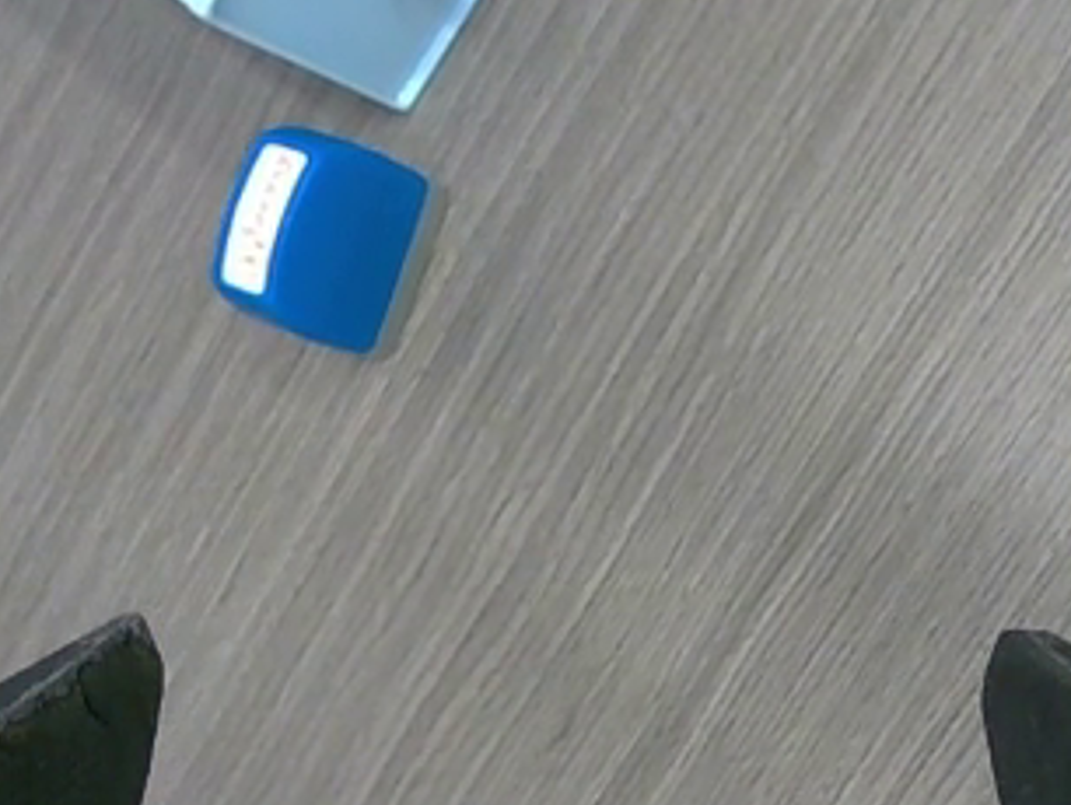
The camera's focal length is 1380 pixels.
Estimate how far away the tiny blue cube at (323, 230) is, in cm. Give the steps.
Physical size ≈ 4.1 cm
Endpoints: (294, 332), (349, 140)
Apparent size = √((349 - 294)² + (332 - 140)²) = 200 px
Distance = focal length · physical size / apparent size = 1380 · 4.1 / 200 = 28.3 cm
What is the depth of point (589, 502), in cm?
30.2
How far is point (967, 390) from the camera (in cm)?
27.7
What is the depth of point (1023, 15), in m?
0.276
